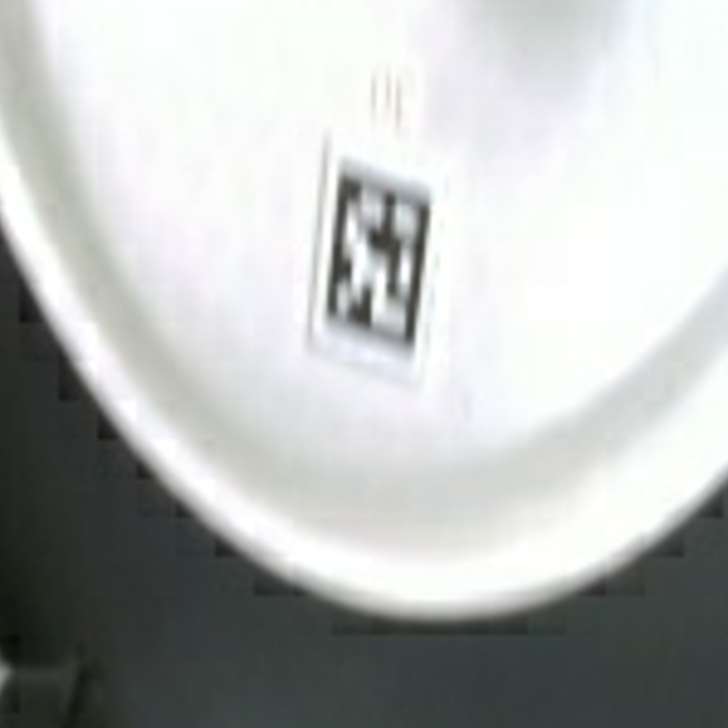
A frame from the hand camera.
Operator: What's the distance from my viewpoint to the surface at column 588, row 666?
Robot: 19.2 centimetres.
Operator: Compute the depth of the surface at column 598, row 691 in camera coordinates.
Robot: 19.3 centimetres.
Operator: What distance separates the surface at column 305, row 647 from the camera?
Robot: 19.7 centimetres.
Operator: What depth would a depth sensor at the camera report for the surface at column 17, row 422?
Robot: 18.7 centimetres.
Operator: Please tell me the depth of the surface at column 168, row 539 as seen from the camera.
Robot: 19.2 centimetres.
